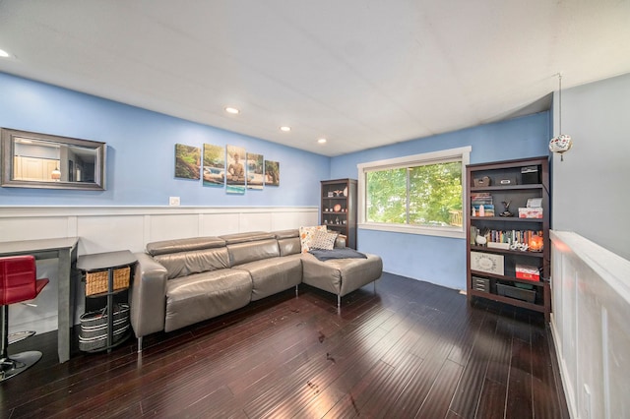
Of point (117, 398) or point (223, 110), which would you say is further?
point (223, 110)

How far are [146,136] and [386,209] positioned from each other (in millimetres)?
4023

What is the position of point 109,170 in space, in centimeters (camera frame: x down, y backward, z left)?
(-45, -249, 238)

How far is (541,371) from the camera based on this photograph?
5.50 feet

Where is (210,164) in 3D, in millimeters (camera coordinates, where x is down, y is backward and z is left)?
(-682, -3268, 1596)

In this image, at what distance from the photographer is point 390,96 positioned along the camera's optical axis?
2381 millimetres

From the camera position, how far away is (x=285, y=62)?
183 cm

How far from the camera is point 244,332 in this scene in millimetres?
2197

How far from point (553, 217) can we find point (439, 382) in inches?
84.7

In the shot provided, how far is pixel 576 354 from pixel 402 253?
268cm

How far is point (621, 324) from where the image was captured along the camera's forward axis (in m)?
0.67

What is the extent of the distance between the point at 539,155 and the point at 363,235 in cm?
285

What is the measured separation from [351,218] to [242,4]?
3.73 m

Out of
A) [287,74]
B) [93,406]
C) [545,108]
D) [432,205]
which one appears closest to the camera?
[93,406]

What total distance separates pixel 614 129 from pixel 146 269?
14.7 feet

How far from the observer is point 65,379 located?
1.58m

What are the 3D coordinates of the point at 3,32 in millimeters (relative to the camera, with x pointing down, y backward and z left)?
(-1251, -1520, 2206)

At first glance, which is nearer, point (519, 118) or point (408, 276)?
point (519, 118)

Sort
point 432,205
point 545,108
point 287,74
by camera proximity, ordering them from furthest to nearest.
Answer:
point 432,205
point 545,108
point 287,74

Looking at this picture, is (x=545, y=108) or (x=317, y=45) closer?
(x=317, y=45)

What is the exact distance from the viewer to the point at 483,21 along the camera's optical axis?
140 centimetres

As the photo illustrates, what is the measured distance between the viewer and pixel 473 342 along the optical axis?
203cm

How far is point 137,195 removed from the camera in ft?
8.78
